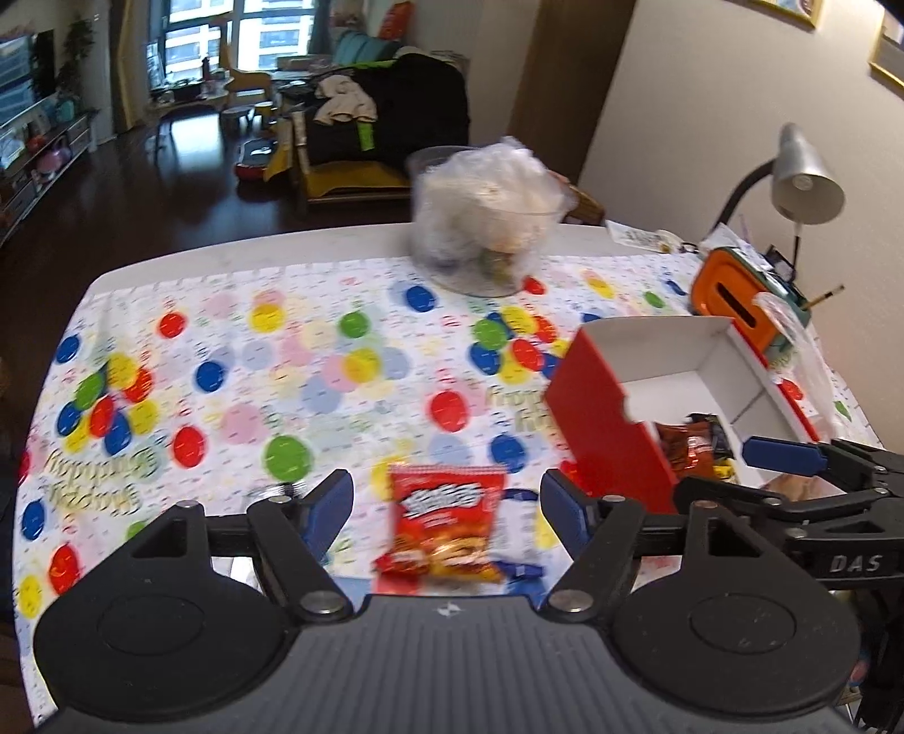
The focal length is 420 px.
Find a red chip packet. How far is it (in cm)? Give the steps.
Position in the image: (438, 531)
Edge pixels: (391, 520), (494, 524)
Size in pixels = √((494 − 391)² + (524 − 520)²) = 103 px
True size ≈ 8.1 cm
Distance = focal length × true size / size in pixels = 420 × 8.1 / 103 = 33.0 cm
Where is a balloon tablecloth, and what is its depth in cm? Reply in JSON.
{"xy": [283, 367], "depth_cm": 43.8}
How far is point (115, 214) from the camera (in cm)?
187.2
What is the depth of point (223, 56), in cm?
287.7
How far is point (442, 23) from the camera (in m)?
1.836
